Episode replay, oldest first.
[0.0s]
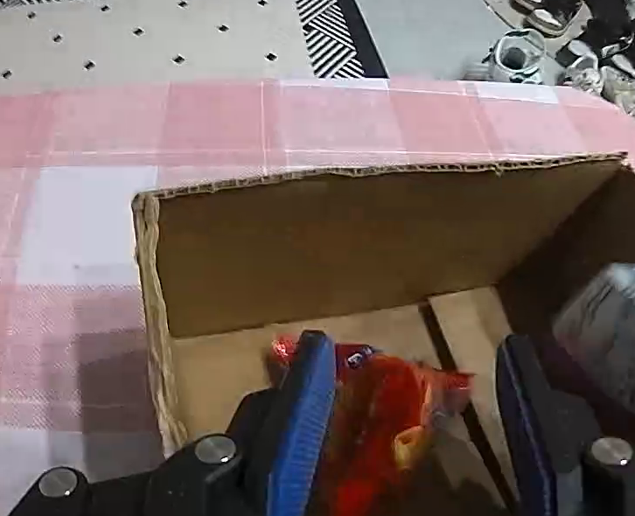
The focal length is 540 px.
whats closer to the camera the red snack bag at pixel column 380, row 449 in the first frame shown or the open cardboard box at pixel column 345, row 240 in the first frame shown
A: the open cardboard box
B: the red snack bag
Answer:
B: the red snack bag
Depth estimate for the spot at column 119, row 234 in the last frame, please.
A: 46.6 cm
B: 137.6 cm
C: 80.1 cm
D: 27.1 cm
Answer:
D: 27.1 cm
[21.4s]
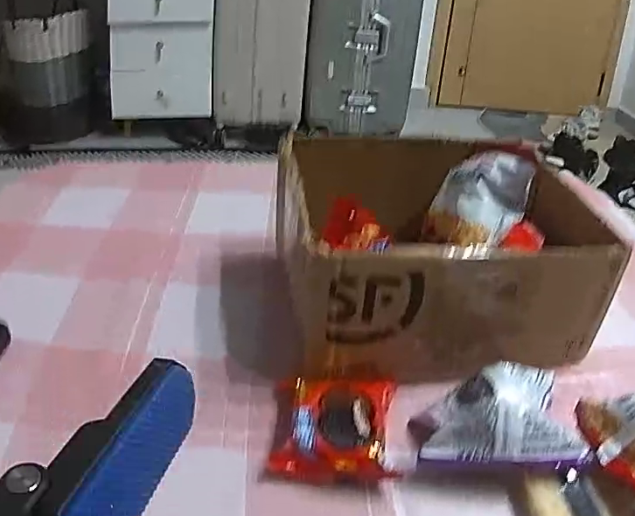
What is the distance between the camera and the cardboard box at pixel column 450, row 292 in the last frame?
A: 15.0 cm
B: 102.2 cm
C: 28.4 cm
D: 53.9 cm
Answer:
C: 28.4 cm
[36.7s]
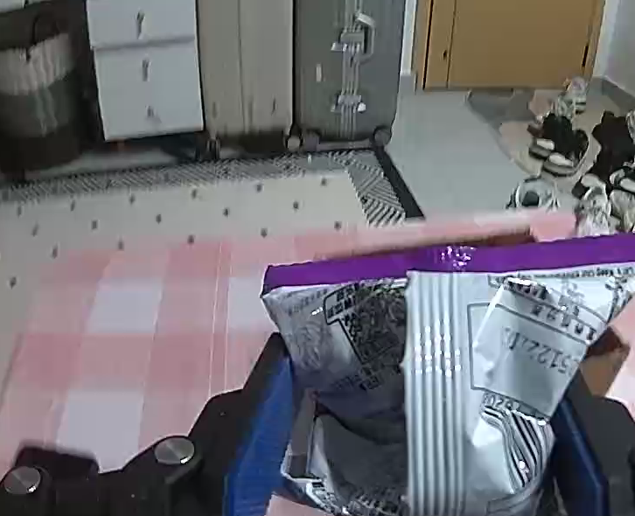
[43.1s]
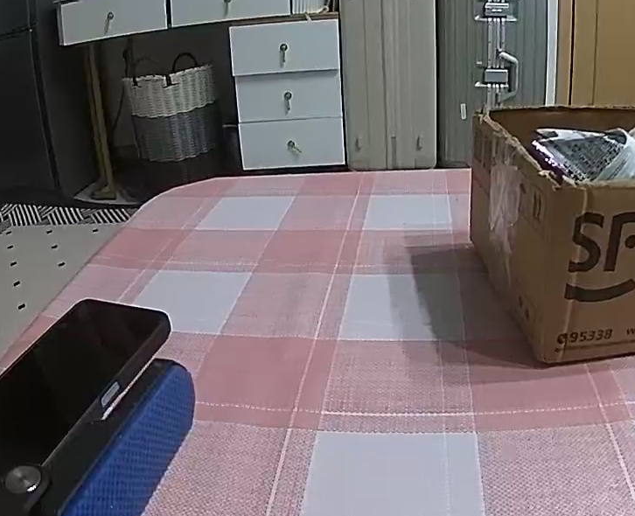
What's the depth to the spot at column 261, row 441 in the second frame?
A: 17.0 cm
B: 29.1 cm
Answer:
B: 29.1 cm
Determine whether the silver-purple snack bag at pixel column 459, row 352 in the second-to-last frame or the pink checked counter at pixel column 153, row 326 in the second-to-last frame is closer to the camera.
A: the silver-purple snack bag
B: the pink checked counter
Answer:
A: the silver-purple snack bag
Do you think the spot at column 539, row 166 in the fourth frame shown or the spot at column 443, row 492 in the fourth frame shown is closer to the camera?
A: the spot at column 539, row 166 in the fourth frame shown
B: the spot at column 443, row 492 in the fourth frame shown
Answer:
B: the spot at column 443, row 492 in the fourth frame shown
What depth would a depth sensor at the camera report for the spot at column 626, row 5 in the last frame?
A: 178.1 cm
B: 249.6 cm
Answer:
A: 178.1 cm
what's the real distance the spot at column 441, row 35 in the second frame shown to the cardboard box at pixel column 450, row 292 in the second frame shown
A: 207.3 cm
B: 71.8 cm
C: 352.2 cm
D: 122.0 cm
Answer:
A: 207.3 cm
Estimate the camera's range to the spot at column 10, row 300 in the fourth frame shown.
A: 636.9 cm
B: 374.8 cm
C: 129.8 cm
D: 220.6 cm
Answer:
C: 129.8 cm
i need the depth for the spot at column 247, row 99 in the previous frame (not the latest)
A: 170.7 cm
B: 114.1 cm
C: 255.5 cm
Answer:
A: 170.7 cm
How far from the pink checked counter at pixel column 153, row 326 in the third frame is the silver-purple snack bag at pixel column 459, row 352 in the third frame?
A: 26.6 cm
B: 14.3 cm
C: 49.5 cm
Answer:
C: 49.5 cm
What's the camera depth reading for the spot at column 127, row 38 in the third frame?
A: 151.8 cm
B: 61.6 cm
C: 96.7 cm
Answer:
A: 151.8 cm
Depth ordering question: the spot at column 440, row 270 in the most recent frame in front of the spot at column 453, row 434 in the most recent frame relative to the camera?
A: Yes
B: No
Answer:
B: No
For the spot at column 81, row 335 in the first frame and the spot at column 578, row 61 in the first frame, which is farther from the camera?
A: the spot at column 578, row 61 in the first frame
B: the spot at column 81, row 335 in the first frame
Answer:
A: the spot at column 578, row 61 in the first frame
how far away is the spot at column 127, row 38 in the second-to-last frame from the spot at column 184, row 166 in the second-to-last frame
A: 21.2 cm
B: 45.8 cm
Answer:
B: 45.8 cm
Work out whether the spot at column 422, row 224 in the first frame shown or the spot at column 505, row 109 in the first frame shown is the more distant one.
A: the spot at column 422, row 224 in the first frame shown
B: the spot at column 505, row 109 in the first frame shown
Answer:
B: the spot at column 505, row 109 in the first frame shown
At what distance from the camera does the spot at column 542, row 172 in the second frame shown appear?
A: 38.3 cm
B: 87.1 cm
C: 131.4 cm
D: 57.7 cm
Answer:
A: 38.3 cm
